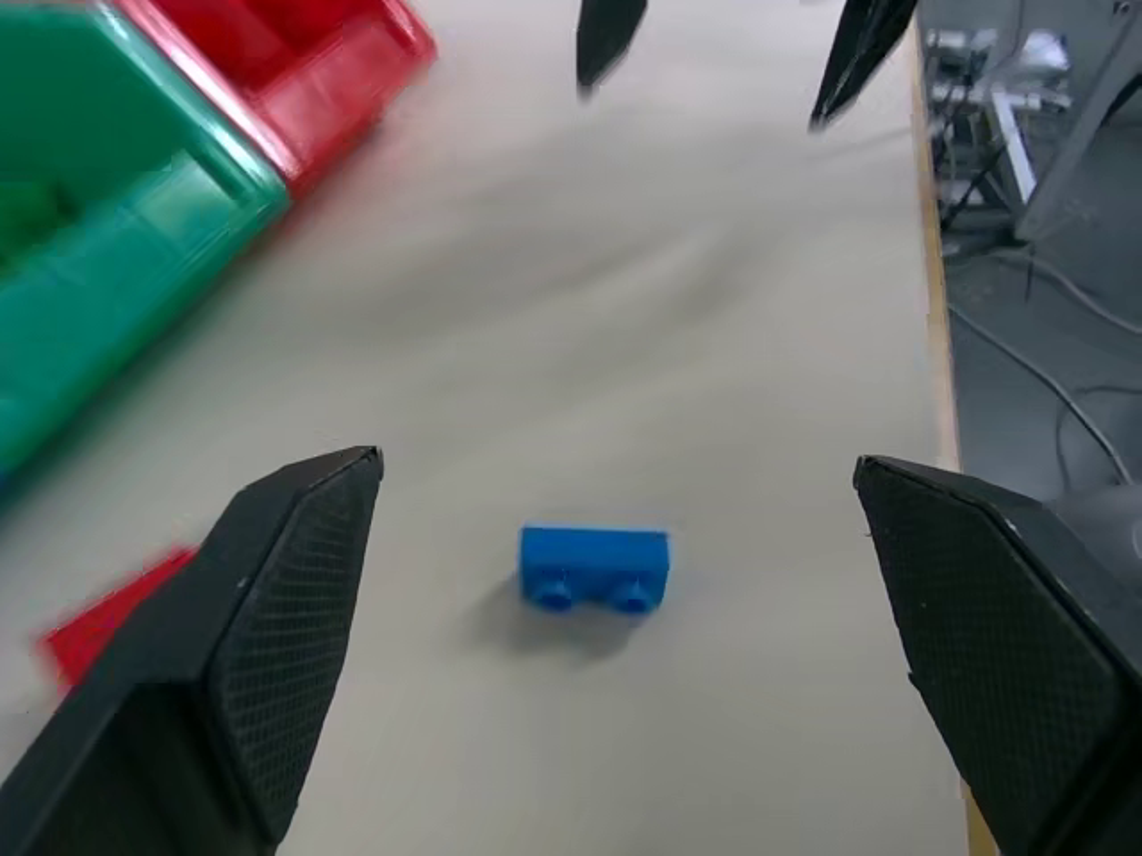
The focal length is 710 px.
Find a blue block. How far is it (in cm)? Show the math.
Position in the image: (593, 567)
Opposite edges: (518, 565), (667, 574)
Span in pixels = √((667 - 518)² + (574 - 565)²) = 149 px
Actual span ≈ 3.4 cm
Depth = focal length × actual span / span in pixels = 710 × 3.4 / 149 = 16.2 cm
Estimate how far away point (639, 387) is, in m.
0.205
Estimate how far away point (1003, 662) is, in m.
0.069
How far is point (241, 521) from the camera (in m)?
0.070
